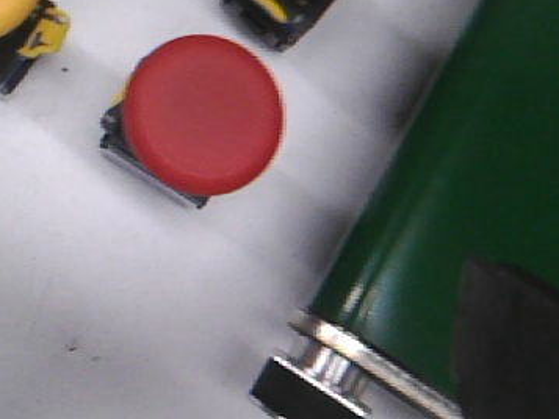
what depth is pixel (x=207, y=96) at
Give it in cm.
17.6
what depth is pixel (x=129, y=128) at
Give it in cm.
17.4
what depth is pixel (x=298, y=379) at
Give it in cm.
18.6
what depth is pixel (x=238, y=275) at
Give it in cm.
25.3
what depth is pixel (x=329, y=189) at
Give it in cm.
26.1
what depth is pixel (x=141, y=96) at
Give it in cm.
17.3
